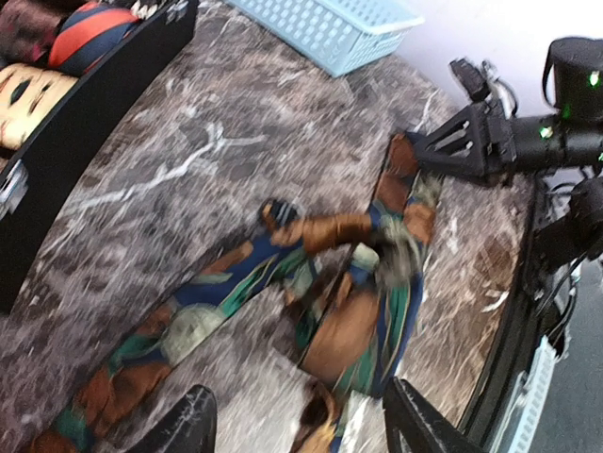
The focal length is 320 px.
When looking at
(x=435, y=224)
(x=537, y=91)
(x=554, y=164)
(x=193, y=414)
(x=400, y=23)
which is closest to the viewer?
(x=193, y=414)

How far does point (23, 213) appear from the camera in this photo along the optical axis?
0.152 m

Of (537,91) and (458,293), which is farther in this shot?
(537,91)

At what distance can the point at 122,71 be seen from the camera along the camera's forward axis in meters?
0.212

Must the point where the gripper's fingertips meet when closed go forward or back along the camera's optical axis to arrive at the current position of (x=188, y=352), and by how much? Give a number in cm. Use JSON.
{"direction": "forward", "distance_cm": 9.7}

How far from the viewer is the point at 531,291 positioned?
0.322 m

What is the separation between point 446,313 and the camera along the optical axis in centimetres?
27.5

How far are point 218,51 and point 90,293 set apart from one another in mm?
295

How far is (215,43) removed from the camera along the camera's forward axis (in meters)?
0.340

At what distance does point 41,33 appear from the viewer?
0.598 feet

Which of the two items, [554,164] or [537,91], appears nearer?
[554,164]

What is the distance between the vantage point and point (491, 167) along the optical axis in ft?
0.839

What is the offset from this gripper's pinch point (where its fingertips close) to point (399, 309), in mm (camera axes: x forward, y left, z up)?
(81, -58, 8)

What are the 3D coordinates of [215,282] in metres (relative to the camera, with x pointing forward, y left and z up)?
(0.205, 0.051, -0.036)

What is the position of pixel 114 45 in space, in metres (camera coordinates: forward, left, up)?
(0.199, 0.140, 0.142)

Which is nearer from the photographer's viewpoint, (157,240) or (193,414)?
(193,414)

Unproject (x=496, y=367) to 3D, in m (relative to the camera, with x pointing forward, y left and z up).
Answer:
(0.266, -0.208, -0.144)

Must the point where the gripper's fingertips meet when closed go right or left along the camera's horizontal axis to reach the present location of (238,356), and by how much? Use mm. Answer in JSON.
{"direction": "left", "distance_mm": 39}

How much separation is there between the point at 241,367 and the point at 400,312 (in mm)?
109

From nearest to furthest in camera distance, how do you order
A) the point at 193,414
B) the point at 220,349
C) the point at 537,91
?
the point at 193,414 < the point at 220,349 < the point at 537,91

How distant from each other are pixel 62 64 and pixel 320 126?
0.257 metres

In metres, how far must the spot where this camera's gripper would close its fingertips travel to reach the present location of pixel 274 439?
0.127

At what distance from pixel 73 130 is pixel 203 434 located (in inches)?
8.19

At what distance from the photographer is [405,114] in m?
0.398

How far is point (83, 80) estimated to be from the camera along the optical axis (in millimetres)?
169

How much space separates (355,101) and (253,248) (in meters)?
0.251

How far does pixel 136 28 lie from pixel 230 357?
0.858 ft
